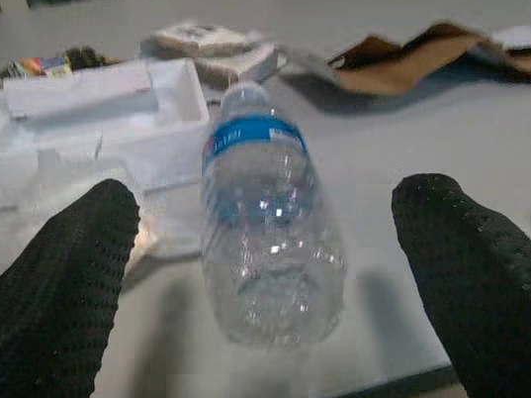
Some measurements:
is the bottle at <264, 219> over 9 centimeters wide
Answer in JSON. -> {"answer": false}
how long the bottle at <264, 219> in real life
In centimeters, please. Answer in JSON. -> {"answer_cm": 10.7}
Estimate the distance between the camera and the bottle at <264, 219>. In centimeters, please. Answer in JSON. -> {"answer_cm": 13.4}
